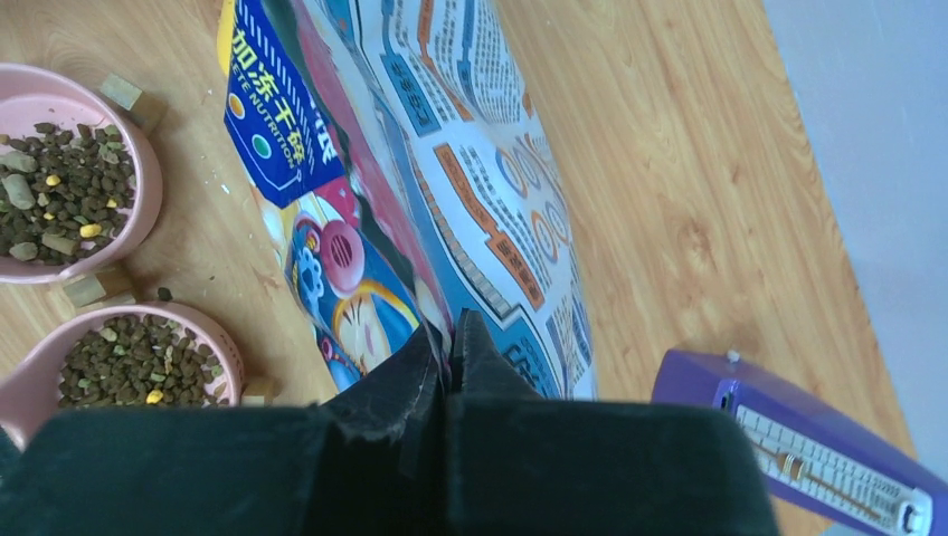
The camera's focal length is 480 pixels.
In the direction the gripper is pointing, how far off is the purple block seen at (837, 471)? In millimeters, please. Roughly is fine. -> Still 14 mm.
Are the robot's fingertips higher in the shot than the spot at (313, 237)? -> No.
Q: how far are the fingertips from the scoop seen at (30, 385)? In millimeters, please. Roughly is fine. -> The fingertips are 310 mm from the scoop seen at (30, 385).
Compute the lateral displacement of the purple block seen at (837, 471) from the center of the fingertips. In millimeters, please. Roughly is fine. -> 246 mm right, roughly.
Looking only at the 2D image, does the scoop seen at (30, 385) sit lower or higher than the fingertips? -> In the 2D image, the scoop seen at (30, 385) appears lower than the fingertips.
